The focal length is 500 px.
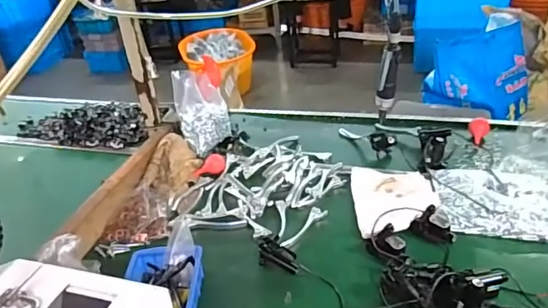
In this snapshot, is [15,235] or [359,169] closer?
[15,235]

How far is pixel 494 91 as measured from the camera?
179.1cm

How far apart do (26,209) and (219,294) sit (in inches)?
20.87

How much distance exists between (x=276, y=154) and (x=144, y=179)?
32.9 cm

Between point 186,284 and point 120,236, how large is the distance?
0.222 meters

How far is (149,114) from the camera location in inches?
50.84

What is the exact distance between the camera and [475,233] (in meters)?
0.975

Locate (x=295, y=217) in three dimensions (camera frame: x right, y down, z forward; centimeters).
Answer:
(4.5, 13.3, 105.5)

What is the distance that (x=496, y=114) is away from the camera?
1787 mm

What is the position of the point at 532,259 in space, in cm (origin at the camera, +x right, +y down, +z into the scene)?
(48.0, 19.6, 93.4)

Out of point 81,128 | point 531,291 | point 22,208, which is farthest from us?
point 81,128

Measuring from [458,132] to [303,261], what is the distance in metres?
0.560

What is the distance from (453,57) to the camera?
68.87 inches

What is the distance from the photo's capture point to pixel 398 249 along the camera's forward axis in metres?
0.939

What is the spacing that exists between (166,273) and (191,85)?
21.70 inches

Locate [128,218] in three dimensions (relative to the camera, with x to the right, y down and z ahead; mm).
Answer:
(-315, 139, 1084)

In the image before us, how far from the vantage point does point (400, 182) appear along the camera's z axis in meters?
1.118

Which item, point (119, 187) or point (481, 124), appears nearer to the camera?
point (119, 187)

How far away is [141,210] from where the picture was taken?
3.587ft

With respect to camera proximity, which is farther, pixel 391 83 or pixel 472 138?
pixel 472 138

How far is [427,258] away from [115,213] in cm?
65.4

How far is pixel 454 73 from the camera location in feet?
5.768

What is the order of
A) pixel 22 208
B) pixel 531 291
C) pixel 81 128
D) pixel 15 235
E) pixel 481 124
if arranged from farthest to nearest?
pixel 81 128, pixel 481 124, pixel 22 208, pixel 15 235, pixel 531 291
